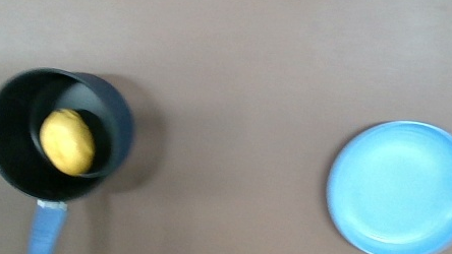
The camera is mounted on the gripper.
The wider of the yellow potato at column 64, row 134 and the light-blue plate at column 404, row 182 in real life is the light-blue plate.
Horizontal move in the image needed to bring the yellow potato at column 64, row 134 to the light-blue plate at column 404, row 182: right.
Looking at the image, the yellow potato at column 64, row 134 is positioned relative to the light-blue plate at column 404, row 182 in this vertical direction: up.
